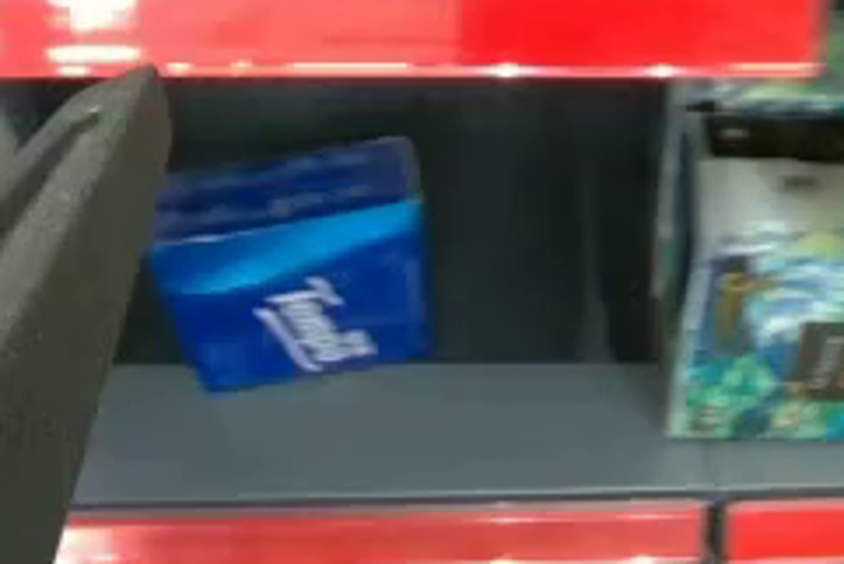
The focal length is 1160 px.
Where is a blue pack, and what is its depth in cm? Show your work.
Position in the image: (288, 274)
Edge pixels: (155, 288), (425, 244)
Apparent size = √((425 - 155)² + (288 - 244)²) = 274 px
Real size ≈ 15.0 cm
Depth = focal length × real size / apparent size = 1160 × 15.0 / 274 = 63.5 cm
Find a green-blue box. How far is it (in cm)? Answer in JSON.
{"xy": [821, 274], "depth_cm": 56.0}
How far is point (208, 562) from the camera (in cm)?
69.4
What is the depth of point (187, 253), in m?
0.626
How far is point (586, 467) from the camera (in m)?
0.692
